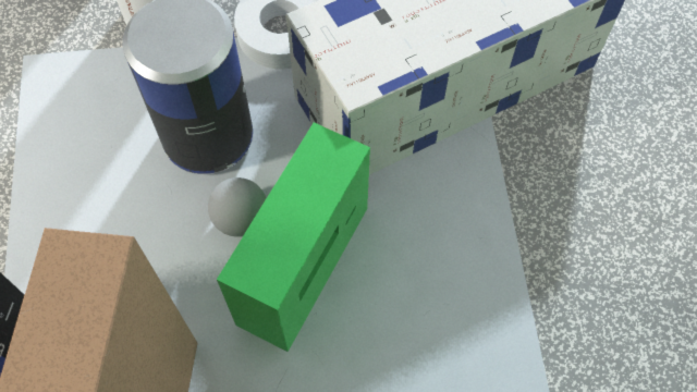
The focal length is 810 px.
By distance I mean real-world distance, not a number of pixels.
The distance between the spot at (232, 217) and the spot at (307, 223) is 0.079 m.
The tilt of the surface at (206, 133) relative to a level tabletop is 90 degrees.
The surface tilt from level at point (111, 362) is 90 degrees.
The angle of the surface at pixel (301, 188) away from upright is 90 degrees.
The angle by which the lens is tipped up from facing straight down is 26 degrees.
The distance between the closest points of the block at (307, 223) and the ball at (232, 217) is 0.015 m.
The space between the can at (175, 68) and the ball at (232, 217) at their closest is 0.019 m.
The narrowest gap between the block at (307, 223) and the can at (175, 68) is 0.057 m.
